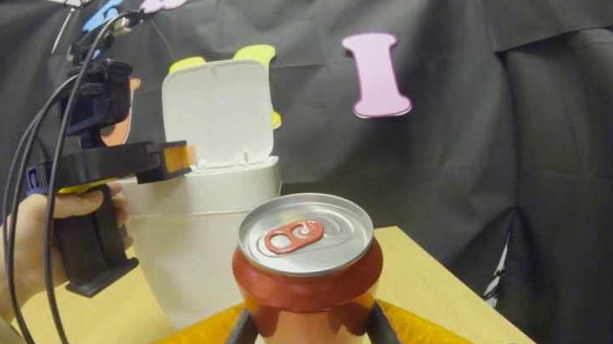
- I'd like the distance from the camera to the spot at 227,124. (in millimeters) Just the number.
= 448
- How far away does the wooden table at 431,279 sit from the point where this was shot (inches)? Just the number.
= 17.7
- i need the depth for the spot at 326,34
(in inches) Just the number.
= 29.6
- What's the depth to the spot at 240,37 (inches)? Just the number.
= 30.0
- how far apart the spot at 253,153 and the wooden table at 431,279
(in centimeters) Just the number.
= 43.3
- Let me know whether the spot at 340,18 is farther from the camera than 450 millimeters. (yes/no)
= yes
